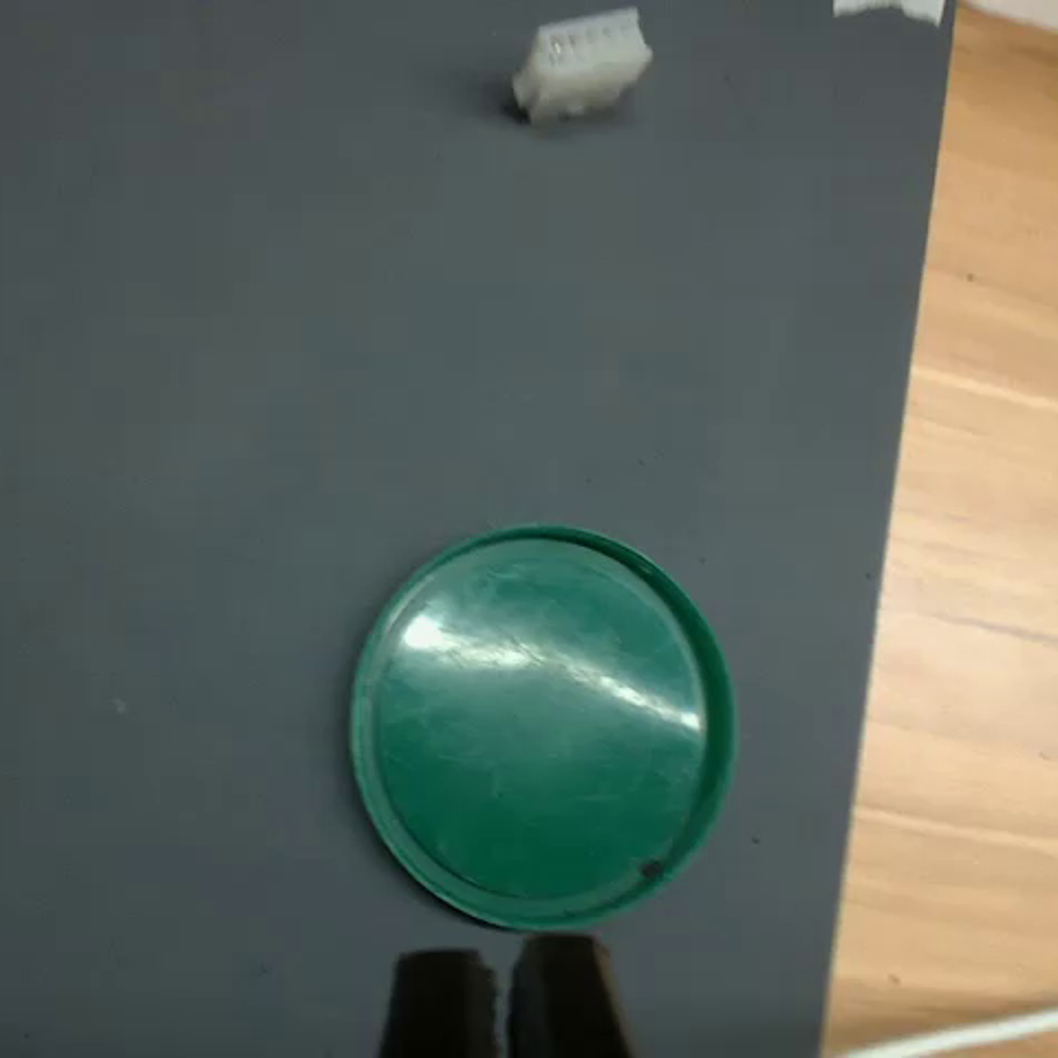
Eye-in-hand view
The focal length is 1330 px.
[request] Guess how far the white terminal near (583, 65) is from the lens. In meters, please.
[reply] 0.304 m
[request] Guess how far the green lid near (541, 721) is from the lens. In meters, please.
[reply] 0.298 m
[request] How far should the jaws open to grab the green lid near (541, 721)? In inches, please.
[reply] 3.4 in
